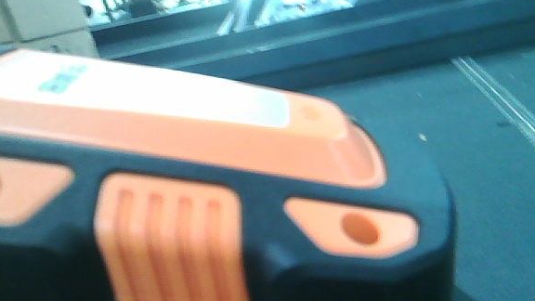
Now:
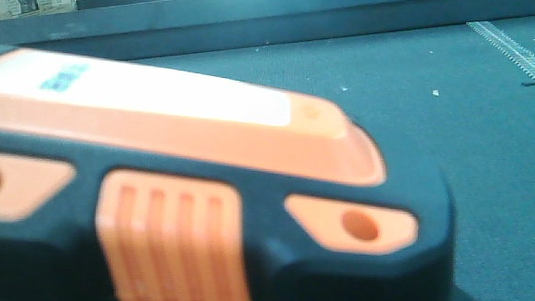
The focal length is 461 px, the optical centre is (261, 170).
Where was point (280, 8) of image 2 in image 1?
[281, 62]
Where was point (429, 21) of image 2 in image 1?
[417, 62]
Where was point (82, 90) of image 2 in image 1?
on the gripper
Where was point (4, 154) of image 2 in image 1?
moved
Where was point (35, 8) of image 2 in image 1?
hidden
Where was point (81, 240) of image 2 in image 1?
on the gripper
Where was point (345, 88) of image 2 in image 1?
hidden
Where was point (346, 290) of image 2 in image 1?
on the gripper
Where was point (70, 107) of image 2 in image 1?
on the gripper
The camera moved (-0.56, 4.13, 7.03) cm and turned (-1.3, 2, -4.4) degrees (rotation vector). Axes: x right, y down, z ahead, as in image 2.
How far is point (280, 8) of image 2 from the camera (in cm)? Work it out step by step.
In image 1: (281, 62)
Lens distortion: small
Without the rotation = (281, 62) rotated by (1.3, -2, 4.4) degrees = (274, 52)
Disparity in y = 52 − 8 = 44 px
Pixels from centre = 52 − 170 = -118 px
Depth = (focal length × move down − pixels from centre × move ahead) ÷ disparity = (461 × 4.13 − (-118) × 7.03) ÷ 44 = (1903.93 − (-829.54)) ÷ 44 = 2733.47 ÷ 44 = 62.1 cm
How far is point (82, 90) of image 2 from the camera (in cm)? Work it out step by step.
In image 1: it moves with the camera, so can't triangulate
Depth ≈ 7.6 cm
